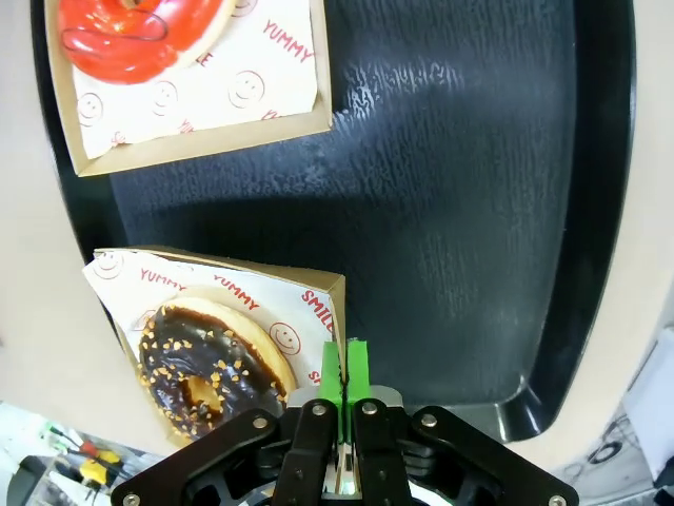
Operator: quick check: the spot at pixel (x=629, y=456) or the spot at pixel (x=487, y=21) closer to cam? Answer in a sentence.
Robot: Between the spot at pixel (x=487, y=21) and the spot at pixel (x=629, y=456), the nearer to the camera turns out to be the spot at pixel (x=487, y=21).
Operator: what is distance of the cardboard box at (x=316, y=295) to the camera
A rough figure will do. Answer in a sentence.
Robot: The depth at the cardboard box at (x=316, y=295) is 15 cm.
Operator: Give me the range from the camera to the spot at pixel (x=449, y=332). A rough figure will do. Answer in a sentence.
Robot: The z-distance from the camera to the spot at pixel (x=449, y=332) is 22 cm.
